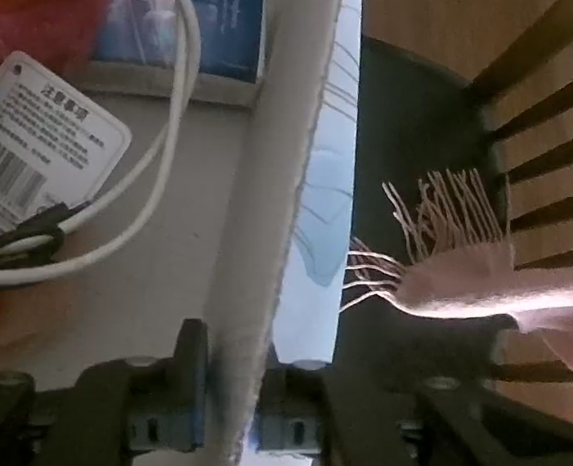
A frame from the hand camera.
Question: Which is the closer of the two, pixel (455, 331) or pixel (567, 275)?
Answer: pixel (567, 275)

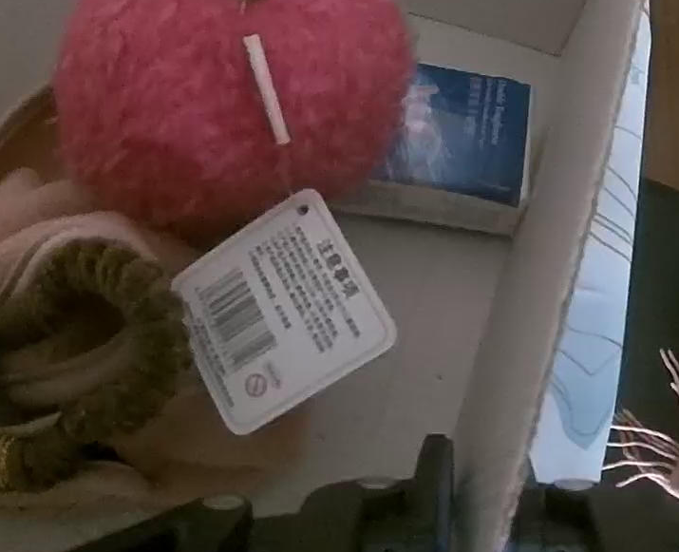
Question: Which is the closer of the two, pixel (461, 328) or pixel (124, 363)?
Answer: pixel (124, 363)

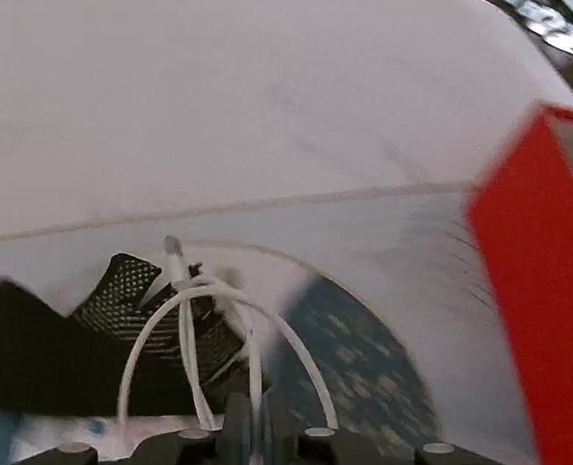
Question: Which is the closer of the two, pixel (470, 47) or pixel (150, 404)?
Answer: pixel (150, 404)

